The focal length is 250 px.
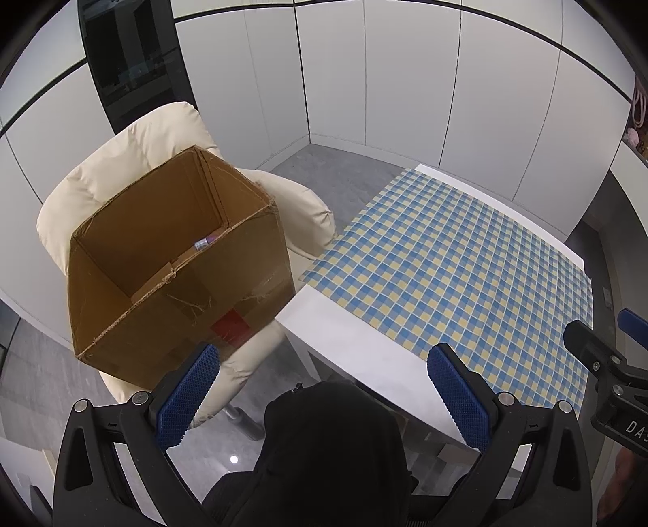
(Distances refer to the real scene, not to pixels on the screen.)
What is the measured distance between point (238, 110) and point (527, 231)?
4.194ft

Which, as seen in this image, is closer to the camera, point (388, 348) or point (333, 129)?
point (388, 348)

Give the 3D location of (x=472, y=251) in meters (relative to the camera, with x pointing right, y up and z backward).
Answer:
(0.289, 0.043, -0.414)

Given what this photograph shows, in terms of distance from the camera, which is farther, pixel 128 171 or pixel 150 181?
pixel 128 171

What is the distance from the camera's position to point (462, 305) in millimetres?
354

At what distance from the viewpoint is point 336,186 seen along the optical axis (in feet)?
4.182

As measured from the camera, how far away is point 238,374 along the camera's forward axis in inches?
15.14

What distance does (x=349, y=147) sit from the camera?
4.769 feet

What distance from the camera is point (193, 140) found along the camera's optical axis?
480 millimetres

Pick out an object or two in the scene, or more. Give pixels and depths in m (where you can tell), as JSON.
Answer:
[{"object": "cream armchair", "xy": [133, 154], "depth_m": 0.421}, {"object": "open cardboard box", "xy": [178, 259]}, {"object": "dark seat", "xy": [331, 454]}]

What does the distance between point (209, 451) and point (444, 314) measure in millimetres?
849

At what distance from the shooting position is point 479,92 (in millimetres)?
735

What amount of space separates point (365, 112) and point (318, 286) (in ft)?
4.154

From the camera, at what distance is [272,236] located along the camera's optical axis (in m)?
0.291

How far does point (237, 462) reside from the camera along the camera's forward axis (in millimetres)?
615

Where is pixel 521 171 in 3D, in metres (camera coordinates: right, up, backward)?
(1.015, 0.521, -0.880)

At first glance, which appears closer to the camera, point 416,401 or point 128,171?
point 416,401

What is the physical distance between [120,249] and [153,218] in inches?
3.64
